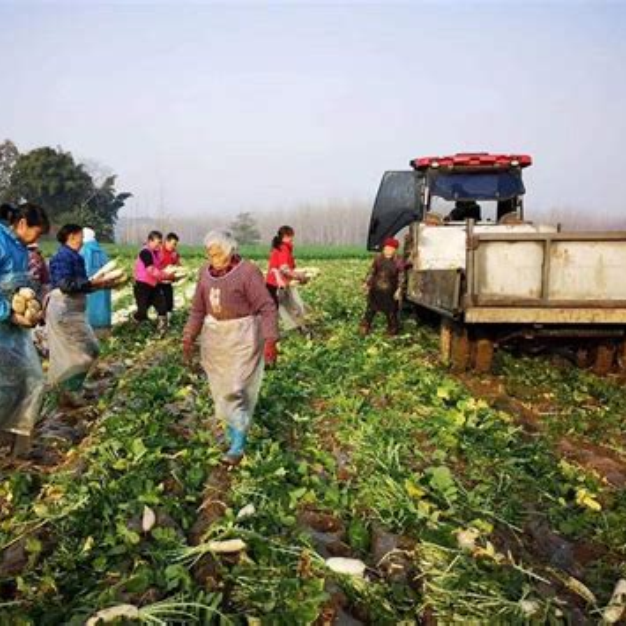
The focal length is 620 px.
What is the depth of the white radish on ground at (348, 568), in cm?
304.5
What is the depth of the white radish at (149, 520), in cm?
355.7
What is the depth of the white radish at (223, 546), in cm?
317.6
